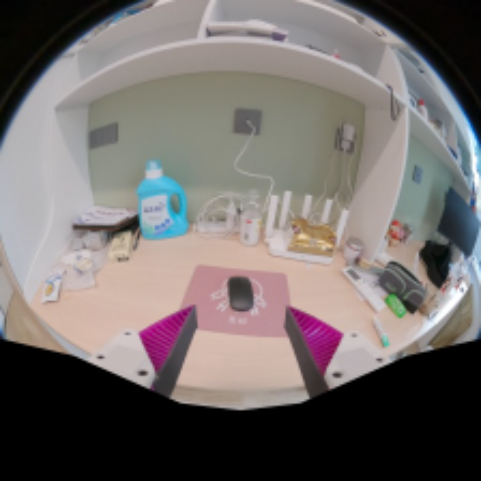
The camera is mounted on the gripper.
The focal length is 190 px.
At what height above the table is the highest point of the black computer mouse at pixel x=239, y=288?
About 2.1 cm.
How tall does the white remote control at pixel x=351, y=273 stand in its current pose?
About 2.4 cm.
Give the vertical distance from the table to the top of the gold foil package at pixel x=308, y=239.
About 11.1 cm.
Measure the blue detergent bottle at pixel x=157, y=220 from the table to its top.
About 25.5 cm.
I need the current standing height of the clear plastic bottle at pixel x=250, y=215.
About 17.9 cm.
